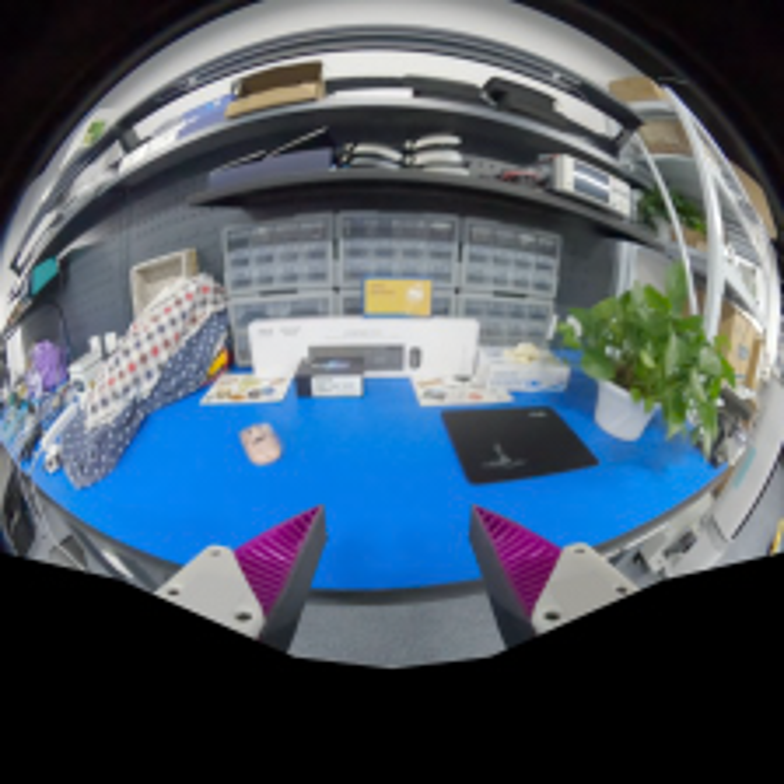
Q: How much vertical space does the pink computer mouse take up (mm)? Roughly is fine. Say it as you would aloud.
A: twenty-one millimetres
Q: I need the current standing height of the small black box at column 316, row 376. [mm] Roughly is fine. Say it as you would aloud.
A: fifty-six millimetres
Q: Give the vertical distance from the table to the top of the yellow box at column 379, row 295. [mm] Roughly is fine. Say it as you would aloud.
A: two hundred twenty-four millimetres
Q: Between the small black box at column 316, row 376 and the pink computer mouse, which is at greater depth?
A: the small black box
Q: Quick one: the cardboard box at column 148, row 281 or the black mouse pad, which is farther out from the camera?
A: the cardboard box
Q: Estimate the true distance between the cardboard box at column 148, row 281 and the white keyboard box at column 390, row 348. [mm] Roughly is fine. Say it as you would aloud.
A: eight hundred seventy-three millimetres
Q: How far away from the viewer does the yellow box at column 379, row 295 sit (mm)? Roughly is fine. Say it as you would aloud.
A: six hundred thirty-nine millimetres
